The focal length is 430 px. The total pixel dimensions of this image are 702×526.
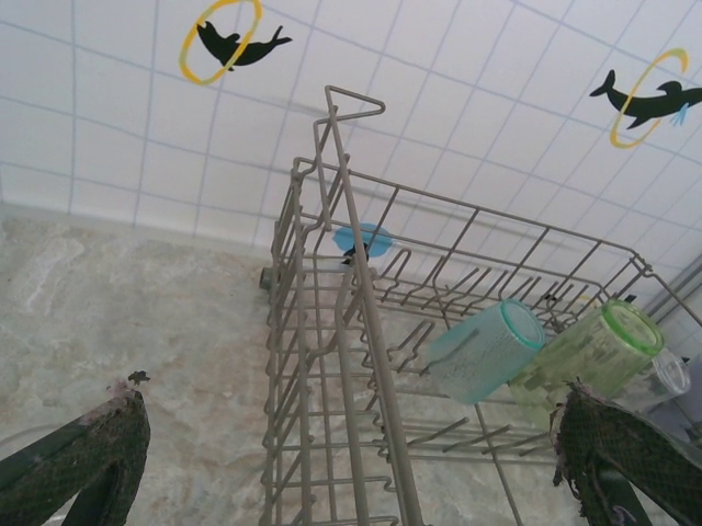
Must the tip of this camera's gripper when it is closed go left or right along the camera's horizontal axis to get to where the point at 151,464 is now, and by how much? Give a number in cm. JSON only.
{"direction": "left", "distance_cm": 15.7}

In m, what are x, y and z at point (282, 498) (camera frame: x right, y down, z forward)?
(-0.055, 0.190, 0.349)

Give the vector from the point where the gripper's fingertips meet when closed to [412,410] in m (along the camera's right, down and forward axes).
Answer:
(0.067, 0.123, 0.366)

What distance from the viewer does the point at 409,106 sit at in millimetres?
515

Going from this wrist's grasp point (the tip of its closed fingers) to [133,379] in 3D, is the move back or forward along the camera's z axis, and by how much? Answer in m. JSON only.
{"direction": "forward", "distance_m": 0.268}

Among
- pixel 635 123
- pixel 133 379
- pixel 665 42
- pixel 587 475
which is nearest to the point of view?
pixel 587 475

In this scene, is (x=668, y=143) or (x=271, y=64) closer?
(x=271, y=64)

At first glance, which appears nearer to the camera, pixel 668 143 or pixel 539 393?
pixel 539 393

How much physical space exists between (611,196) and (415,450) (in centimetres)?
50.0

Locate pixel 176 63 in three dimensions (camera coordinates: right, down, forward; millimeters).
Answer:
(-181, -210, 443)

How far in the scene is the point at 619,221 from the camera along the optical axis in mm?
691

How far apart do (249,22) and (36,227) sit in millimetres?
325

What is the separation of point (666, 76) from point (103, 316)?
0.716 meters

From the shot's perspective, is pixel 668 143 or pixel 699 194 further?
pixel 699 194

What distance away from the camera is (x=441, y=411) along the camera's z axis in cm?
47.4

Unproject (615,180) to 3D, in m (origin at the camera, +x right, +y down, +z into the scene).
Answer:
(0.397, -0.127, 0.635)

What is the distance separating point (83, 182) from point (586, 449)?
0.576 metres

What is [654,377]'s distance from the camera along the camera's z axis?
1.487 ft

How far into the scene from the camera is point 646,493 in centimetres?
7.0

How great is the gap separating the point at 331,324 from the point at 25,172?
0.396 metres

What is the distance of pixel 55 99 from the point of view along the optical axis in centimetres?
44.6

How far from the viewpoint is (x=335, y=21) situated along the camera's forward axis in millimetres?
442

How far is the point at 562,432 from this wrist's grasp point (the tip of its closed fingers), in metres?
0.047

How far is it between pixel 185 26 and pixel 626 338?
51.1 centimetres

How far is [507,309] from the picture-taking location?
1.310ft

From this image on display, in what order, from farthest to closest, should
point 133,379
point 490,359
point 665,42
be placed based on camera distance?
point 665,42 > point 490,359 > point 133,379

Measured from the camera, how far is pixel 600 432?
0.081 metres
